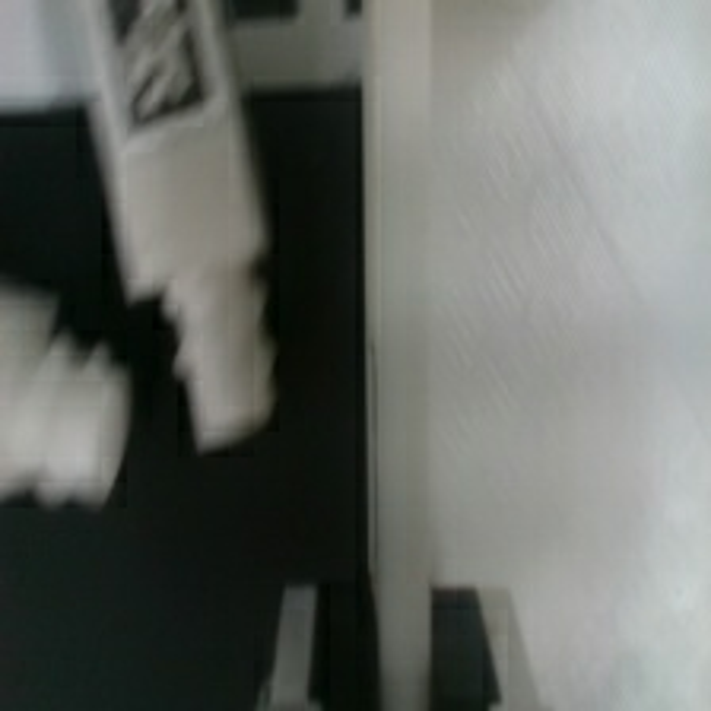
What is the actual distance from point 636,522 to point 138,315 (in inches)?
5.66

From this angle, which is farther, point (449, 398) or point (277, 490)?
point (277, 490)

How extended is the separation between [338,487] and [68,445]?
0.073 meters

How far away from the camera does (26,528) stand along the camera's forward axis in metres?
0.148

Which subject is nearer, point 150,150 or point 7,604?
point 150,150

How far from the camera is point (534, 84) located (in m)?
0.129

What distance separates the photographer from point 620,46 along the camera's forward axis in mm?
130

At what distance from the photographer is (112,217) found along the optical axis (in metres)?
0.146

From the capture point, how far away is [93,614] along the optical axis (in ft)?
0.497

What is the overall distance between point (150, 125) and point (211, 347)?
3.4 cm

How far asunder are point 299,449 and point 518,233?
0.237 ft

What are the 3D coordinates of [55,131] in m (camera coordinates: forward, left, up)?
(0.145, 0.088, 0.035)

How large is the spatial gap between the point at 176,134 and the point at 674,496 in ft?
0.462

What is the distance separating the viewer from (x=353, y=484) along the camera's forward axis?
154 millimetres

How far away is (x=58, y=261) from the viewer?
14.6 centimetres

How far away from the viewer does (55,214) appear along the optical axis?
0.146 meters

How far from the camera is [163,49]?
0.122 meters

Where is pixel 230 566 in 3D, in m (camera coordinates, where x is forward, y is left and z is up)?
(0.153, 0.040, -0.037)

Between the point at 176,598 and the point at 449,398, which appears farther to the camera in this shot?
the point at 176,598

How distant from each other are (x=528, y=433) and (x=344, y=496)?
55 mm

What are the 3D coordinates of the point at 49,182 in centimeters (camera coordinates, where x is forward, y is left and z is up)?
(14.5, 9.0, 2.7)
